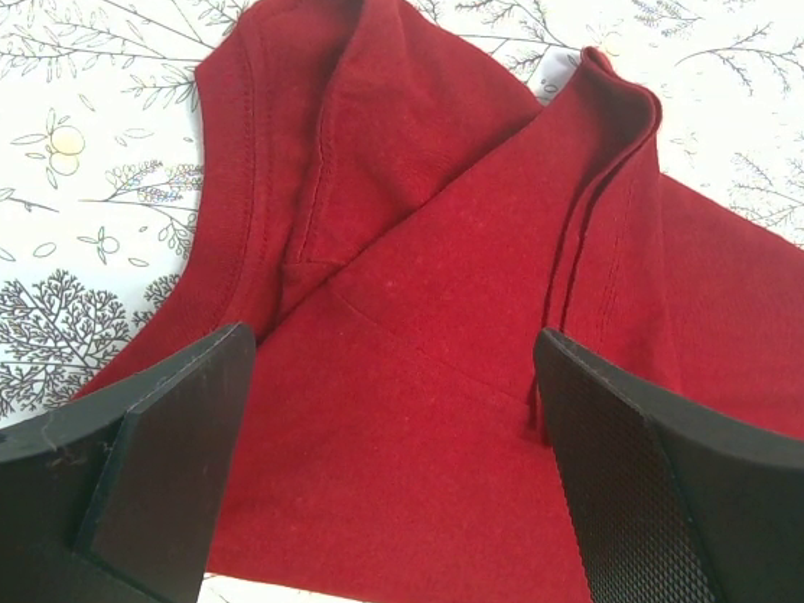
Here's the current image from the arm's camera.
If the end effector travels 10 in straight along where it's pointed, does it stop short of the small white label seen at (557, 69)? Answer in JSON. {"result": false}
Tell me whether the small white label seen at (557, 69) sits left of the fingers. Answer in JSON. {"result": false}
